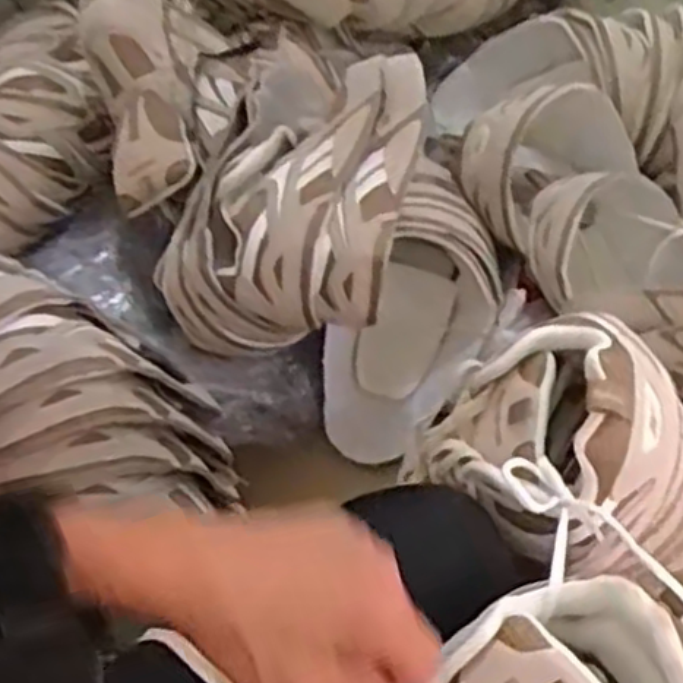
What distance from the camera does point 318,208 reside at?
2.617 feet

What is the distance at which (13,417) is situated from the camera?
69.7 cm

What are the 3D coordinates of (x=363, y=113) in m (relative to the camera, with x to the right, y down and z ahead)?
(0.021, -0.196, 0.844)

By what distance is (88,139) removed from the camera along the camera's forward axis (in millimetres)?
1020

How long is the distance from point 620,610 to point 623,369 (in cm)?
13.6

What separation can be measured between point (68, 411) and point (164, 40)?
44.7 cm

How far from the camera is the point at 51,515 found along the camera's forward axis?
1.109 ft

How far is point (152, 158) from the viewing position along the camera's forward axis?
2.943ft

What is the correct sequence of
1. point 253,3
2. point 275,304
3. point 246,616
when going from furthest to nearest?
point 253,3 > point 275,304 > point 246,616

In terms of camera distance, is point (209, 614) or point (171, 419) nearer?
point (209, 614)

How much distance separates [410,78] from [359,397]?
0.316 meters

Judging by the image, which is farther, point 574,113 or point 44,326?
point 574,113

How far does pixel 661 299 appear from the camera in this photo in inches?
31.81

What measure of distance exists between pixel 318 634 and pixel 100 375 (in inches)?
16.86

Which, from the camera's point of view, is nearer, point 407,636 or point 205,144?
point 407,636

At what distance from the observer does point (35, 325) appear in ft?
2.350

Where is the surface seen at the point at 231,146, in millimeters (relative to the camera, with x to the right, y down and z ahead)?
(-93, -166, 847)

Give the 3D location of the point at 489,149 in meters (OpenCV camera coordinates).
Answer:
(0.158, -0.199, 1.006)

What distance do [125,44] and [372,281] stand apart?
0.349 meters

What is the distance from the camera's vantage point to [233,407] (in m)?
0.943

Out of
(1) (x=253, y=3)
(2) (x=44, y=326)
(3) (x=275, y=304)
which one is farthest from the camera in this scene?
(1) (x=253, y=3)

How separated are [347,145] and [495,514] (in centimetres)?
40.5

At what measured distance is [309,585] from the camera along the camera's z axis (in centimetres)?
34.3
